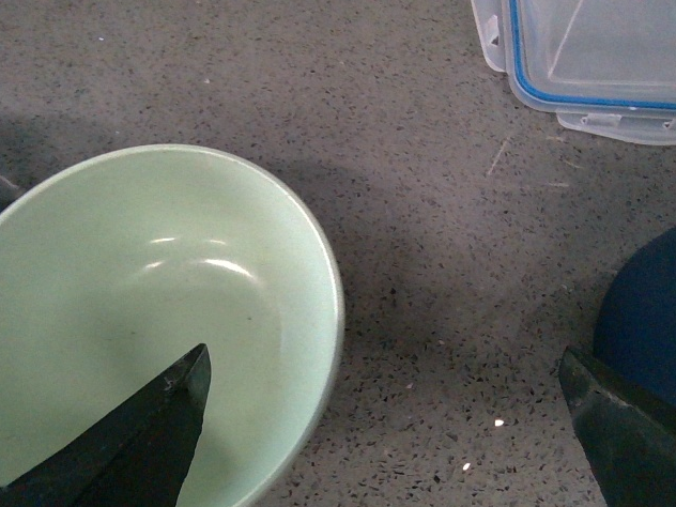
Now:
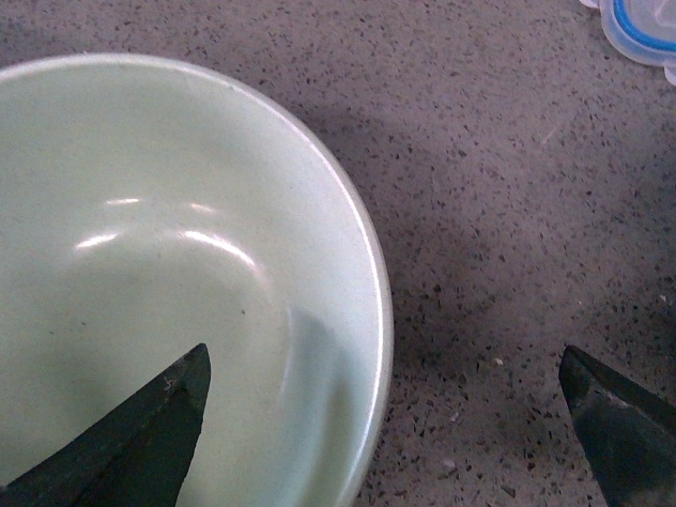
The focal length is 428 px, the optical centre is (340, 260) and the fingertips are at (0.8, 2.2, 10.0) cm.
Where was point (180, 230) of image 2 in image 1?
[202, 259]
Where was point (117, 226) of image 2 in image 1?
[156, 259]
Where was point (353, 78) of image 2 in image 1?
[322, 137]
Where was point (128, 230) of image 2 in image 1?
[164, 261]
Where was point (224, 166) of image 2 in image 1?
[231, 212]
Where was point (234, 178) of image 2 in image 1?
[240, 220]
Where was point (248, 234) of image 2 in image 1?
[251, 260]
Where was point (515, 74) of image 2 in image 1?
[446, 125]
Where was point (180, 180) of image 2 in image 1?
[201, 224]
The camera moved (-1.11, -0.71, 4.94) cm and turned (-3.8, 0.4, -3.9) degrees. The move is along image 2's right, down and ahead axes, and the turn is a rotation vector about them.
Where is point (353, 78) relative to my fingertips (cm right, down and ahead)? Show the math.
In image 1: (322, 137)
Lens distortion: small
Without the rotation = (322, 137) rotated by (3.8, -0.4, 3.9) degrees = (328, 105)
Shift in y = 105 - 78 = 27 px
Pixels from centre = 105 - 260 = -155 px
Depth = (focal length · move down - pixels from centre · move ahead) / shift = (428 · (-0.71) - (-155) · 4.94) / 27 = (-303.88 - (-765.7)) / 27 = 461.82 / 27 = 17.1 cm
Right of the camera = (x - centre x) · depth / focal length = (353 - 340) · 17.1 / 428 = 0.5 cm
Down from the camera = (y - centre y) · depth / focal length = (78 - 260) · 17.1 / 428 = -7.3 cm
Offset = (right, down, depth) - fingertips = (0.5, -7.3, 17.1) - (0.8, 2.2, 10.0) = (-0.3, -9.5, 7.1) cm
If I closed now, would that point be between the fingertips? no
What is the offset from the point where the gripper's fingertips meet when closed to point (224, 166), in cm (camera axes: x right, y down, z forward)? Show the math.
In image 1: (231, 212)
Lens distortion: small
Without the rotation = (231, 212) rotated by (3.8, -0.4, 3.9) degrees = (231, 175)
Shift in y = 175 - 166 = 9 px, too small to triangulate
Depth ≈ 12.1 cm
Right of the camera = (x - centre x) · depth / focal length = (224 - 340) · 12.1 / 428 = -3.3 cm
Down from the camera = (y - centre y) · depth / focal length = (166 - 260) · 12.1 / 428 = -2.7 cm
Offset = (right, down, depth) - fingertips = (-3.3, -2.7, 12.1) - (0.8, 2.2, 10.0) = (-4.1, -4.9, 2.1) cm
If I closed now, would that point be between the fingertips? no
